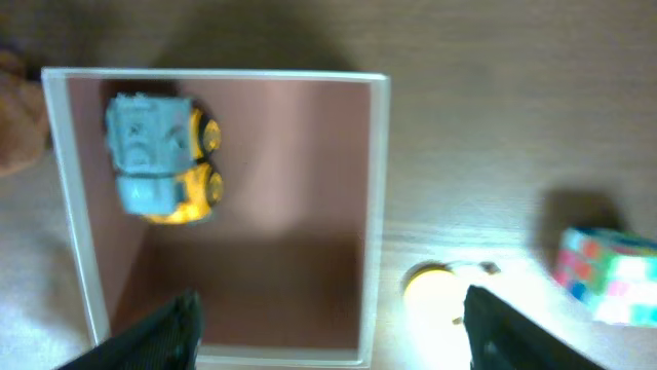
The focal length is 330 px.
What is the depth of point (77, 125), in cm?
20.9
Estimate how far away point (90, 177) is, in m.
0.22
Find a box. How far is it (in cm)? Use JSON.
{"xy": [606, 271], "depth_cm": 25.2}
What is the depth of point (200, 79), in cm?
27.2
